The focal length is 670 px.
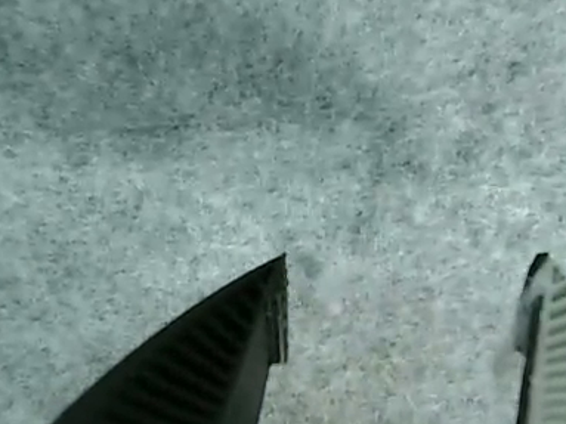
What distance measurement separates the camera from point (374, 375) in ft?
0.560

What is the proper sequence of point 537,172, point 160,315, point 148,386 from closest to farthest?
point 148,386, point 537,172, point 160,315

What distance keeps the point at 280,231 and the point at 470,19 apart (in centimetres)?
6.1

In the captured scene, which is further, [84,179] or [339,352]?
[339,352]

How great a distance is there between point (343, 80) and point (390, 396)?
0.087m

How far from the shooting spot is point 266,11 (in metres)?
0.126

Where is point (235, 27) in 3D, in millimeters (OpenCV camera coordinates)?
(-9, -36, 128)

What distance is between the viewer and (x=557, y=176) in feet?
0.461

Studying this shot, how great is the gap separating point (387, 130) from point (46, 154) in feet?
0.236

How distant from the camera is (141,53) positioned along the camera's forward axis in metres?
0.131

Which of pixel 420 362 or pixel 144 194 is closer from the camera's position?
pixel 144 194

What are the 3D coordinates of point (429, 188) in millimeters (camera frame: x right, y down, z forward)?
(32, -5, 143)

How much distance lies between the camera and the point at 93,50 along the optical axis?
132 mm

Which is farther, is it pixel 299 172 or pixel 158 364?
pixel 299 172

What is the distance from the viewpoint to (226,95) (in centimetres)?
13.5

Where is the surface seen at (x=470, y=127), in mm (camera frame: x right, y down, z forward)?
(39, -17, 136)

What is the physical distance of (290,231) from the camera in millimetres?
150

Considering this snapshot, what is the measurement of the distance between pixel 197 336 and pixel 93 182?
0.177 feet

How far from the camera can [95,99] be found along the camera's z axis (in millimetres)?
137

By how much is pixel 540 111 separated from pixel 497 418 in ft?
0.285

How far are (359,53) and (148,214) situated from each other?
0.059 m

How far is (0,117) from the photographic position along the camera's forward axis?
0.459ft

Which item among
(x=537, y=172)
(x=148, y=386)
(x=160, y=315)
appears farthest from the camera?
(x=160, y=315)
